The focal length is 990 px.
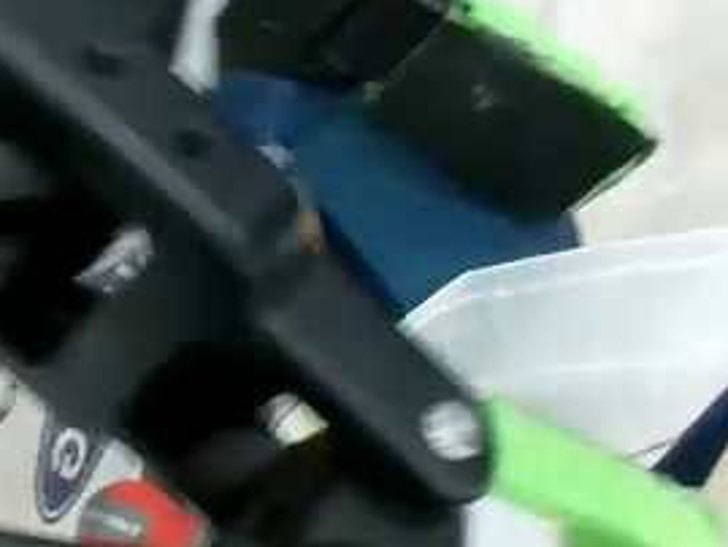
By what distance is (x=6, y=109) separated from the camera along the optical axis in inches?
3.10

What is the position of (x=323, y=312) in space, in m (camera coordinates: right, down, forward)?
(-0.004, 0.003, 0.088)

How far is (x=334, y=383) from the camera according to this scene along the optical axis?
86 millimetres

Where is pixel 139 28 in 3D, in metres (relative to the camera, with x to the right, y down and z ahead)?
(-0.020, -0.023, 0.088)

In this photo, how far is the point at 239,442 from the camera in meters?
0.098

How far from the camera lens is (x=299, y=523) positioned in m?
0.086

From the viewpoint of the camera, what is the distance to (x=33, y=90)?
0.078 meters

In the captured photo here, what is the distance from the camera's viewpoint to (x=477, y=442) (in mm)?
92

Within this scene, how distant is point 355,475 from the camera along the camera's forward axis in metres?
0.089

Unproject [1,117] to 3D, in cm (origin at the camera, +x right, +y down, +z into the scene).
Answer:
(-3.0, -1.4, 7.9)

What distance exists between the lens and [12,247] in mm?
84

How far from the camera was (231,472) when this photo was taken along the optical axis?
0.097m
